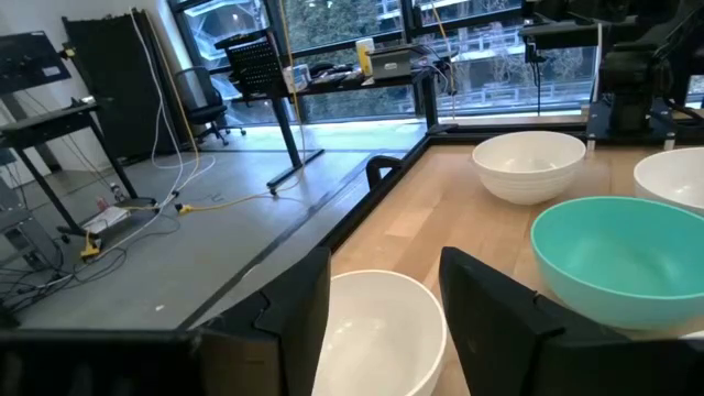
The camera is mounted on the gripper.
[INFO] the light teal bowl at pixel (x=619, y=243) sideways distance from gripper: right 26 centimetres
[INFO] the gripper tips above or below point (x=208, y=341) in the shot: above
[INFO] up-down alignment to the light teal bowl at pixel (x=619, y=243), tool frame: down 11 centimetres
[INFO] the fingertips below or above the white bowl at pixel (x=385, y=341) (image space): above
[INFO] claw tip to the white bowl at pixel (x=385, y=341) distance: 27 centimetres
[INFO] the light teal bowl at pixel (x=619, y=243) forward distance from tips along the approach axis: 23 centimetres
